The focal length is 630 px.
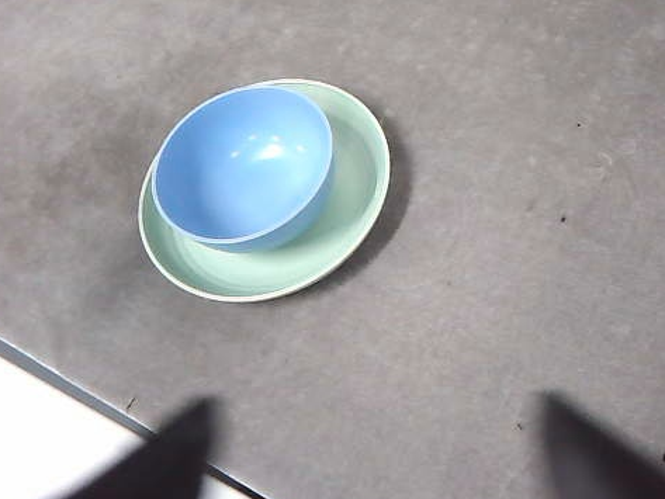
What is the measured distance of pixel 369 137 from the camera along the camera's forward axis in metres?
0.492

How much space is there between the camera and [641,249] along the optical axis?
410 millimetres

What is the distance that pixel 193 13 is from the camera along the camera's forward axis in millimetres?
639

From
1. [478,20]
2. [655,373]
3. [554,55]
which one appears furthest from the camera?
[478,20]

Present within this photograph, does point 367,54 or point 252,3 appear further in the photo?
point 252,3

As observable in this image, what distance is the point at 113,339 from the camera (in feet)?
1.599

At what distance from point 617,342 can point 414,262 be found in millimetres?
144

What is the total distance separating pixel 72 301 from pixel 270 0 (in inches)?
13.08

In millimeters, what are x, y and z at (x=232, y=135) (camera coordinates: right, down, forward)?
(-78, -90, 507)

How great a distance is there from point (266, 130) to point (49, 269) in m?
0.210

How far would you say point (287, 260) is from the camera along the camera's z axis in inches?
18.44

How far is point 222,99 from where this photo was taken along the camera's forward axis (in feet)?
1.610

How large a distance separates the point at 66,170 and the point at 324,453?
0.352 m

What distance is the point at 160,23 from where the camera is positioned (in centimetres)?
64.5

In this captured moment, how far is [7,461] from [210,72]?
1.177 ft

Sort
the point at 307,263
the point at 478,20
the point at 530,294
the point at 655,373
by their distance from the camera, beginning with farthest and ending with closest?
the point at 478,20
the point at 307,263
the point at 530,294
the point at 655,373

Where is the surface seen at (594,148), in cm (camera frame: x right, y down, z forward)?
(19.1, -7.4, 45.4)

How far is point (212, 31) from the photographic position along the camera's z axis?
24.40 inches

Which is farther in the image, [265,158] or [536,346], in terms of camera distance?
[265,158]

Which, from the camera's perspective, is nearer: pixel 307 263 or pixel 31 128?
pixel 307 263

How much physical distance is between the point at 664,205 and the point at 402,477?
0.826 feet

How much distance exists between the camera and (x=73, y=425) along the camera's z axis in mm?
464

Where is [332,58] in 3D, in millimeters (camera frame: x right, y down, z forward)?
(0, -169, 564)
